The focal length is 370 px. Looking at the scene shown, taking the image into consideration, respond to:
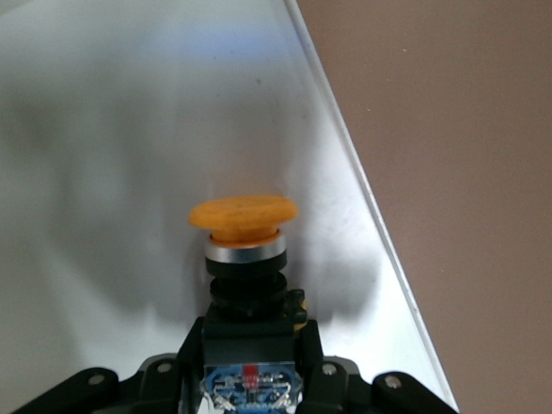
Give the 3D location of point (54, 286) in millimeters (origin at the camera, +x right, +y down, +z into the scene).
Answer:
(-101, 36, 166)

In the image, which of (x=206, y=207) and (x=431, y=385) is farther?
(x=431, y=385)

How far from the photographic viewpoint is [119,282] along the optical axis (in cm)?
16.0

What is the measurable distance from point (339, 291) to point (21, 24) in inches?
6.80

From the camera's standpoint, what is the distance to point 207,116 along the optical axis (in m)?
0.150

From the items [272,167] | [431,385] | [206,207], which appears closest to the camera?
[206,207]

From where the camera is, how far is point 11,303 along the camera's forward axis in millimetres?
169

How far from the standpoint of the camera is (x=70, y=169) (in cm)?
15.7

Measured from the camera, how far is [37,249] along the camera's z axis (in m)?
0.164

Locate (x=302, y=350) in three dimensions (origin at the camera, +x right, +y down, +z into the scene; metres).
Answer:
(0.010, 0.052, 0.132)

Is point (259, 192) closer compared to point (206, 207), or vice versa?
point (206, 207)

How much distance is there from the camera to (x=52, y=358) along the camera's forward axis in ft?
0.569

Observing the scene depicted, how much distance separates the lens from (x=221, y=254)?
0.125 meters

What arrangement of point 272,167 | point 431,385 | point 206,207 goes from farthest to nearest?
point 431,385 → point 272,167 → point 206,207

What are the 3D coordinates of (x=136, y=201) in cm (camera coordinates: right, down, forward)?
(-5.9, -0.2, 15.4)

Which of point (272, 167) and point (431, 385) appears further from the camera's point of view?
point (431, 385)

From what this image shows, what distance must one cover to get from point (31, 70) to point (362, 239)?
156mm

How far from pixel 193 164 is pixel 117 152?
33 mm

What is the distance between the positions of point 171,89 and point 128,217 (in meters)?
0.056

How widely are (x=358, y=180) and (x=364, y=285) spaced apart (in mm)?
48

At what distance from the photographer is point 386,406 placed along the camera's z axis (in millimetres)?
101

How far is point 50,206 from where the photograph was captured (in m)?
0.160

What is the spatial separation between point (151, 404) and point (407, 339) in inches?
4.71
